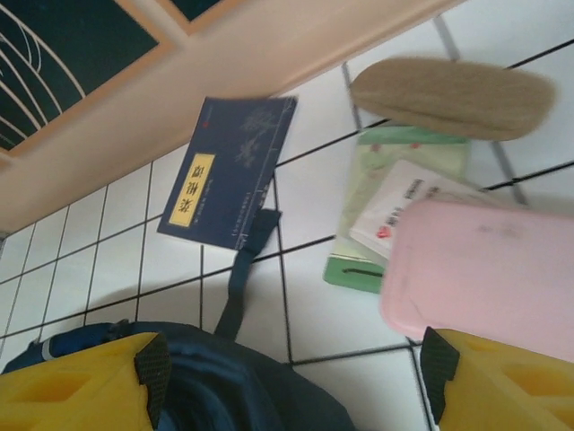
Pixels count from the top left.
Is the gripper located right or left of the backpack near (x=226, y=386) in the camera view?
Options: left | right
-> right
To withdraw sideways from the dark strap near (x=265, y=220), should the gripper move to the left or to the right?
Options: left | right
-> right
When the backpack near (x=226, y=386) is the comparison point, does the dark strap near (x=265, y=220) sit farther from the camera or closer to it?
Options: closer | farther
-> farther
